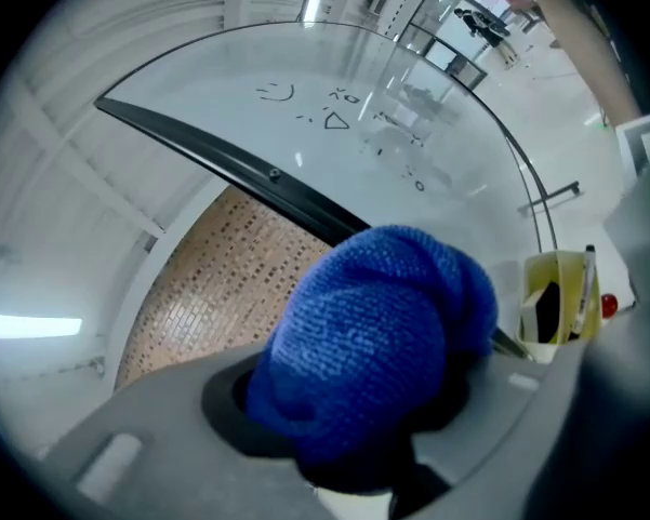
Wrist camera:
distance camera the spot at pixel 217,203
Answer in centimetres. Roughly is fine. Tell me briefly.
Relative to the camera, the spot at pixel 217,203 sits at a depth of 148cm.
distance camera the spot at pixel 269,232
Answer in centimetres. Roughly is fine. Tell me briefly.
Relative to the camera, the spot at pixel 269,232 sits at a depth of 154cm.
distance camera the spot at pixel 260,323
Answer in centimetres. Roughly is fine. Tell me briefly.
Relative to the camera, the spot at pixel 260,323 sits at a depth of 132cm.
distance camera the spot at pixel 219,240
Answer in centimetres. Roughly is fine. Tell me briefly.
Relative to the camera, the spot at pixel 219,240 sits at a depth of 140cm.
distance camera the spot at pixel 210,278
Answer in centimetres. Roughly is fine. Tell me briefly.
Relative to the camera, the spot at pixel 210,278 sits at a depth of 130cm.
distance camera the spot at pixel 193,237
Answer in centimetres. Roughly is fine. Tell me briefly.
Relative to the camera, the spot at pixel 193,237 sits at a depth of 134cm.
